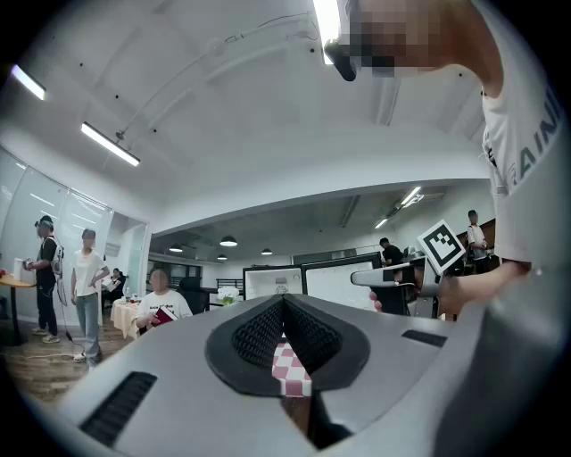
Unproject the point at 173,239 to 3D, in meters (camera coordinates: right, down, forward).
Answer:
(-4.181, 0.405, 4.299)

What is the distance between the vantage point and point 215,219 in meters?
2.24

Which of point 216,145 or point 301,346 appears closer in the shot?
point 301,346

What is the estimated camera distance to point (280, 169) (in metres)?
2.05

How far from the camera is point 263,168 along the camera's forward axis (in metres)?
2.15

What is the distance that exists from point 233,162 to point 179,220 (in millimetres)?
1622

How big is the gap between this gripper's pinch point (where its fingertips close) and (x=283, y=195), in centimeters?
183.5

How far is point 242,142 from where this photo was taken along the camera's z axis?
249.2cm

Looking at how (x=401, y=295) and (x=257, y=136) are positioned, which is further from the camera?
(x=257, y=136)

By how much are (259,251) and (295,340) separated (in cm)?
568.5

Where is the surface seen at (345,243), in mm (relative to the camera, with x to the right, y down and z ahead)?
(2477, 565, 5053)

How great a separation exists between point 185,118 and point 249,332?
10.862 ft

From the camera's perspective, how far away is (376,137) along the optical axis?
1.77m

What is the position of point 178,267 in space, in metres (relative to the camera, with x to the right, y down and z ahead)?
(-4.410, 1.620, 4.750)

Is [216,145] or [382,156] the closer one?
[382,156]

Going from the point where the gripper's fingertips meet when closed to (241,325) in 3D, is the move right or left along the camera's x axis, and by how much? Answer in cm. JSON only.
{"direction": "left", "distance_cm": 3.0}

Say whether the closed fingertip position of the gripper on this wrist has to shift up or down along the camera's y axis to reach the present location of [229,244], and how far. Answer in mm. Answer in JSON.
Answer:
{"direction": "down", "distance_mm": 421}

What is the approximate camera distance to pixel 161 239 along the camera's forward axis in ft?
12.88

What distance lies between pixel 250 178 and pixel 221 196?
1.976 feet

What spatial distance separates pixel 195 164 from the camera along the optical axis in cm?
280.8

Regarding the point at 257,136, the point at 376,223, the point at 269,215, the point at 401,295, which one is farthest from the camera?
the point at 376,223

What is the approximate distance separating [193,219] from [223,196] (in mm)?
765

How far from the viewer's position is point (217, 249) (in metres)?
5.64

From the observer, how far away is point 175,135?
201.4 centimetres

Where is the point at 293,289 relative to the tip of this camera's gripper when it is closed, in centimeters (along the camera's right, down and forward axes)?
(6.4, 39.7, 83.8)

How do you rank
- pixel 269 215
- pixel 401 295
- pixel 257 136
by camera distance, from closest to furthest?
pixel 401 295 < pixel 257 136 < pixel 269 215

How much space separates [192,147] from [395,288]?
3.67m
